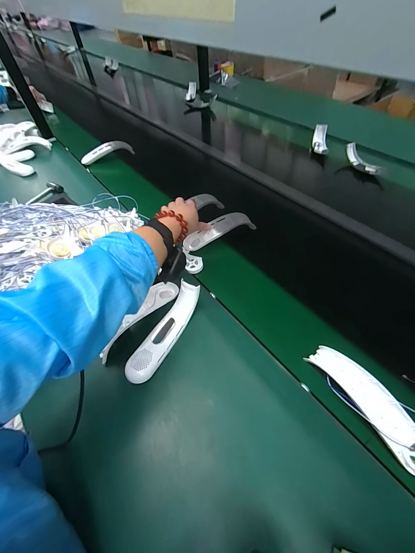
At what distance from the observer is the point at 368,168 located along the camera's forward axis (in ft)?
2.551

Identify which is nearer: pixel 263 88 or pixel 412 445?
pixel 412 445

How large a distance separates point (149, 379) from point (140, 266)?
0.664 ft

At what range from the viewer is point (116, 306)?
29.2cm

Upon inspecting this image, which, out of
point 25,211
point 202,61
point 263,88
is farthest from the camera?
point 263,88

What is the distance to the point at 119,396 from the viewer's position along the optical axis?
1.339ft

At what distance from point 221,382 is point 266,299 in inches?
8.41

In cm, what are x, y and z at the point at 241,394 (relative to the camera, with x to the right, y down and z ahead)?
(5.8, 20.1, 40.6)

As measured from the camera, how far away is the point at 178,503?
1.019 feet

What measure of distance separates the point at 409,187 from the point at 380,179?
8.3 centimetres

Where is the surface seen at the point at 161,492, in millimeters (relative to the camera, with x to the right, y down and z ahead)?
(-61, 289, 319)

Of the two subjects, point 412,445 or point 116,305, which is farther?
point 412,445

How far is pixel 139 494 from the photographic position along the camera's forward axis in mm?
318

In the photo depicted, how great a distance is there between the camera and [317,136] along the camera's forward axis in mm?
915

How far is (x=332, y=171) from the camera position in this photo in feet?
2.887

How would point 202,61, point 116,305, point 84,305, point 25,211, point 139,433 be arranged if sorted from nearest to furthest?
point 84,305
point 116,305
point 139,433
point 25,211
point 202,61

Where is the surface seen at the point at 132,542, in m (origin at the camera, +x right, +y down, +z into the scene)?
(-0.088, 0.316, 0.282)

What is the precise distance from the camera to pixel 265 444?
348 millimetres

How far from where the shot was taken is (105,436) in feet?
1.210

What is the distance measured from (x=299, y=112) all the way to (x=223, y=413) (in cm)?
221.7

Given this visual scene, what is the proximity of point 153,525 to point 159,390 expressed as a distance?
0.542ft

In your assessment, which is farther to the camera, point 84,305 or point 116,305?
point 116,305

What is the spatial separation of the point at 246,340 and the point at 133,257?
26.9 centimetres
